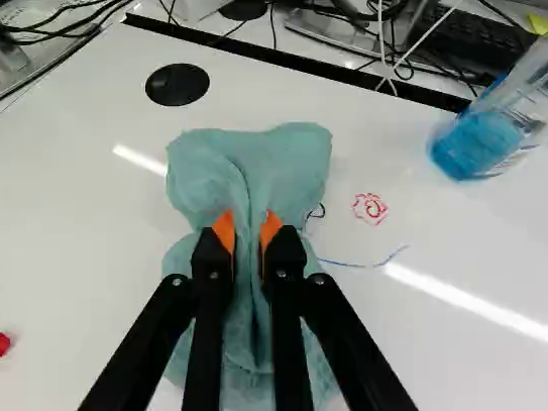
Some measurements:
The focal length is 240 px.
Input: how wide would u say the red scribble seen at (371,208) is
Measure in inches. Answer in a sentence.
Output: The width of the red scribble seen at (371,208) is 1.3 in.
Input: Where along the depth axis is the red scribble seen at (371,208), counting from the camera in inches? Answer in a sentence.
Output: From the viewpoint of this photo, the red scribble seen at (371,208) is 9.7 in away.
